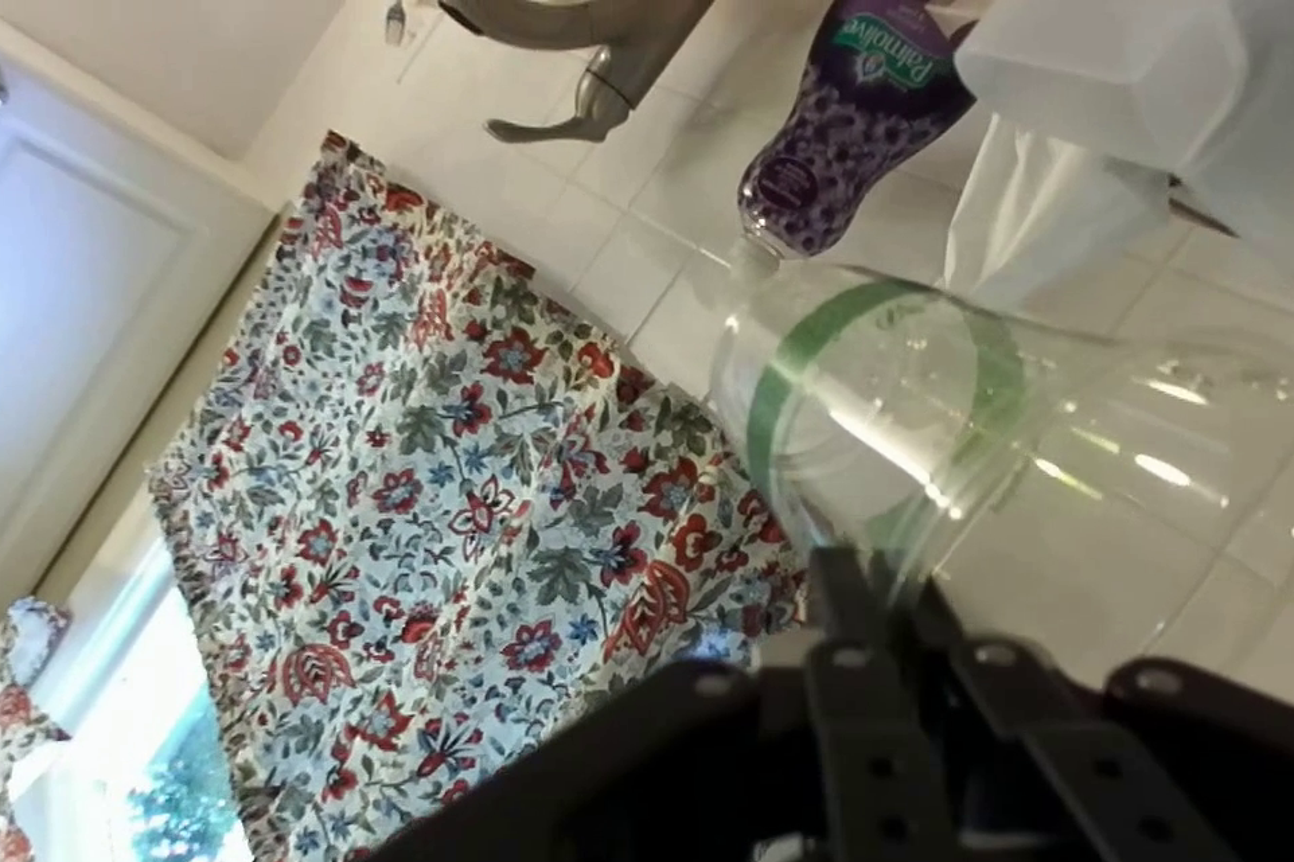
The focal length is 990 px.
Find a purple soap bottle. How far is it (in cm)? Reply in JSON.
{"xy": [846, 129], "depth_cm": 56.6}
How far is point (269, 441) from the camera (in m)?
1.024
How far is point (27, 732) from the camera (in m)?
1.250
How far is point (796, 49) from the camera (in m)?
0.831
